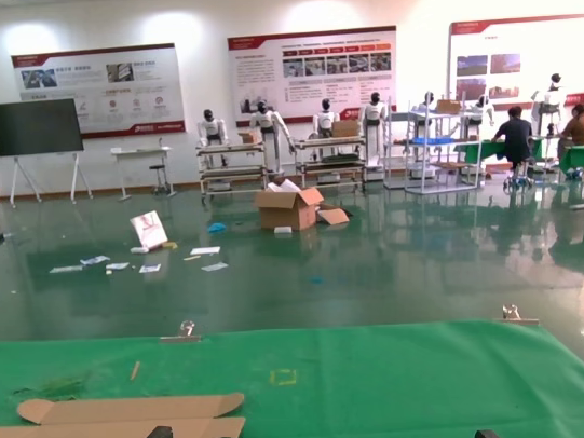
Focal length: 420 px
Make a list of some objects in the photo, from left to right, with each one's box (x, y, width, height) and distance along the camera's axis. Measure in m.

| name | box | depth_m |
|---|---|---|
| white standing desk | [111, 146, 65, 55] | 6.885 |
| metal binder clip | [160, 320, 41, 23] | 0.795 |
| white humanoid robot | [198, 109, 33, 82] | 6.716 |
| white humanoid robot | [250, 100, 45, 74] | 6.659 |
| open brown cardboard box | [255, 188, 69, 43] | 4.158 |
| white humanoid robot | [313, 98, 27, 62] | 6.591 |
| white humanoid robot | [359, 92, 27, 88] | 6.597 |
| white humanoid robot | [466, 95, 28, 44] | 6.378 |
| white humanoid robot | [531, 73, 36, 63] | 6.301 |

